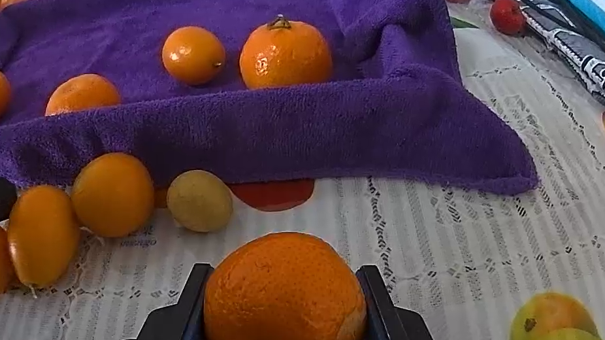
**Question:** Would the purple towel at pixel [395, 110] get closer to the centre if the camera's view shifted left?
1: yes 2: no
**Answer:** 2

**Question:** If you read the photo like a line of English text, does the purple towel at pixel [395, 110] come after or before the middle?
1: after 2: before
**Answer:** 1

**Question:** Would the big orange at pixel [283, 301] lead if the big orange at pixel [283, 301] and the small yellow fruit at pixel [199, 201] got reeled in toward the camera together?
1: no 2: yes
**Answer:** 2

